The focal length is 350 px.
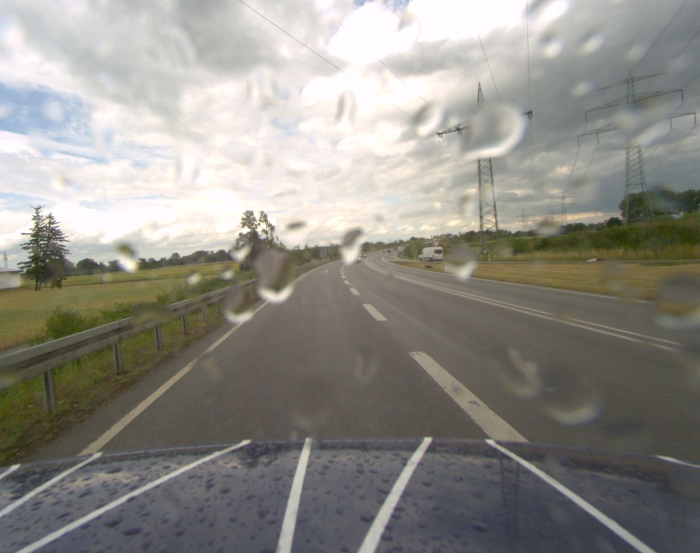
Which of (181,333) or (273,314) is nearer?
(181,333)

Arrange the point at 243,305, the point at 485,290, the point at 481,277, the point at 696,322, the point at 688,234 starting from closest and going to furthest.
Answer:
the point at 696,322 < the point at 243,305 < the point at 485,290 < the point at 481,277 < the point at 688,234

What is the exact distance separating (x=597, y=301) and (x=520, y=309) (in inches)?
129

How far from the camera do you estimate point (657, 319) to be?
9.25 metres

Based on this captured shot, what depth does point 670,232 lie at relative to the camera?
153ft

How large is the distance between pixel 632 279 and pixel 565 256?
33.3 m

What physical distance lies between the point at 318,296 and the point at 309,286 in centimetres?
483

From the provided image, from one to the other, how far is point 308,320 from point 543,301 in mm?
8193

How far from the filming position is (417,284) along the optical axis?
66.0 feet

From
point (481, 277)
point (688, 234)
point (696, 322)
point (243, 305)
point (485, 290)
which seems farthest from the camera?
point (688, 234)

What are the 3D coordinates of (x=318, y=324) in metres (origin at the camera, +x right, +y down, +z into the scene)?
(-0.88, 1.20, 8.91)

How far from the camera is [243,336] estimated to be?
24.9 ft

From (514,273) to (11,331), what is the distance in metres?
33.8

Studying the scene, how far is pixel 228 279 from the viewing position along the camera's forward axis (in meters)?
30.9

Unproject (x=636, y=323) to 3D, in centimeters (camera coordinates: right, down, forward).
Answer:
(626, 103, 872)

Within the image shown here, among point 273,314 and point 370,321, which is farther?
point 273,314

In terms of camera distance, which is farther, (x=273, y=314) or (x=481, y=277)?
(x=481, y=277)

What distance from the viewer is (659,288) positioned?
626 inches

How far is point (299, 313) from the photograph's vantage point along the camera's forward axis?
10722 millimetres

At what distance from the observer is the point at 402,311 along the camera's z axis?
1082cm

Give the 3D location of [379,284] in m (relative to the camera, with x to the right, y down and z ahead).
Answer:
(1.47, 0.42, 20.83)

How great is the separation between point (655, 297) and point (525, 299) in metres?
4.18

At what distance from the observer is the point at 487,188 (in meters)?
68.9
